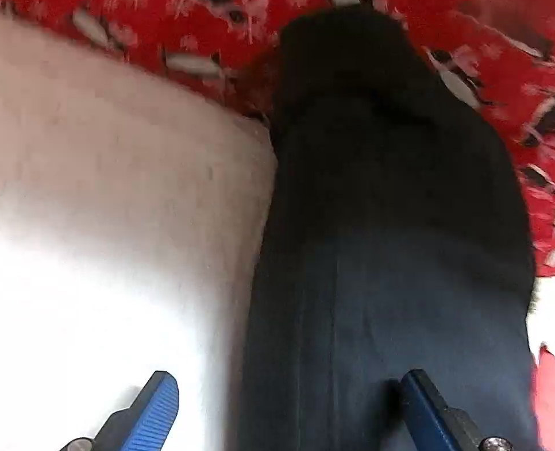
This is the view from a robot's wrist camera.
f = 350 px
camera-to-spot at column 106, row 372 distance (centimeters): 12.0
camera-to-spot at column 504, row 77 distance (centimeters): 16.8
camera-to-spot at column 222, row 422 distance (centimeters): 14.0
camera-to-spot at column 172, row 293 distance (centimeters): 14.8
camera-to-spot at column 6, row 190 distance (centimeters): 11.7
